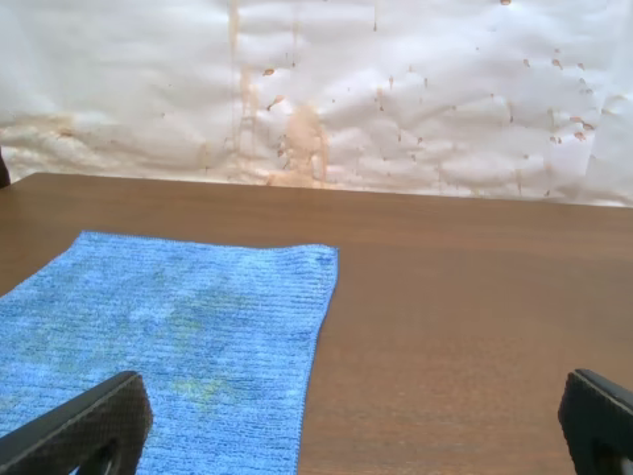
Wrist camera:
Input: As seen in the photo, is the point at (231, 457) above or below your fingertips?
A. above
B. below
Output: B. below
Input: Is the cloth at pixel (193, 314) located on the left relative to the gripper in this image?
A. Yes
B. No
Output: A. Yes
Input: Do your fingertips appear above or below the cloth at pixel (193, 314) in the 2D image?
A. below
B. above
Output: A. below
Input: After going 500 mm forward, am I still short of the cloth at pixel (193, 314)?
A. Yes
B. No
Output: B. No
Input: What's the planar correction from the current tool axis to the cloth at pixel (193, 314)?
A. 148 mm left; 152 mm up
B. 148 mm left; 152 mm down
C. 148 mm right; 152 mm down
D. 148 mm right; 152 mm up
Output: B. 148 mm left; 152 mm down
